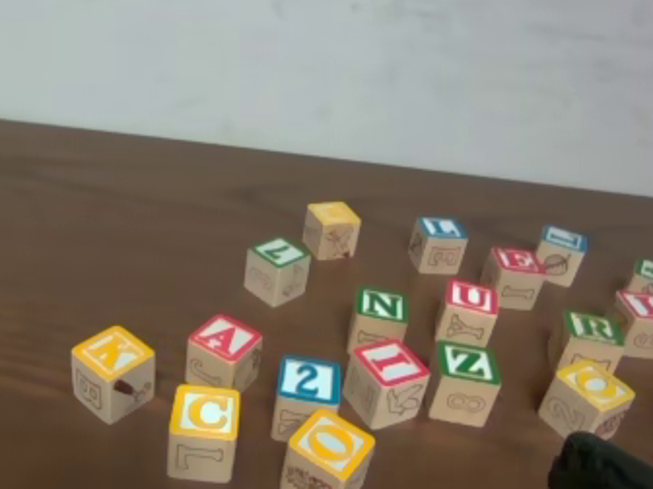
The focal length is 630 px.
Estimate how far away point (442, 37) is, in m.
0.554
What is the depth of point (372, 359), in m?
0.322
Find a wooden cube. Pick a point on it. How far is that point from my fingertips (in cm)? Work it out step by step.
Where the fingertips would meet: pixel (237, 470), depth ~ 9.5 cm
Wooden cube: pixel (387, 373), depth ~ 31.3 cm
Forward = object depth - fingertip depth = 31.3 - 9.5 = 21.8 cm
Right of the fingertips ~ 7.2 cm
Down from the fingertips ~ 2.9 cm
Total distance = sqrt(forward**2 + right**2 + down**2) = sqrt(21.8**2 + 7.2**2 + 2.9**2) = 23.1 cm
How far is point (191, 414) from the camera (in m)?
0.279
